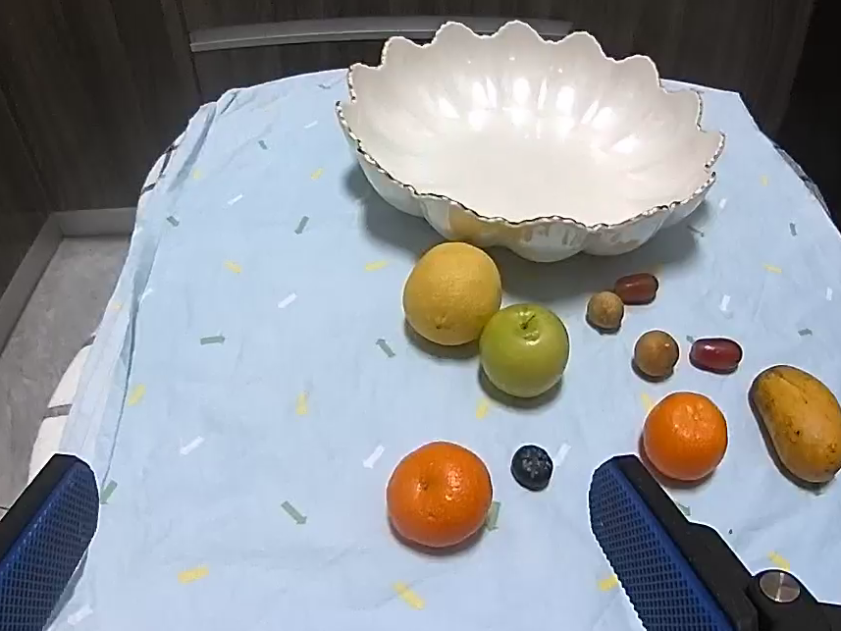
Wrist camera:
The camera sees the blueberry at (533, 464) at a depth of 11 inches.
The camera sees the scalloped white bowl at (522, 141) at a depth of 19 inches.
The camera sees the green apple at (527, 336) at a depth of 12 inches.
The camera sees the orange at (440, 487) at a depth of 10 inches.
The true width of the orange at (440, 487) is 2 inches.
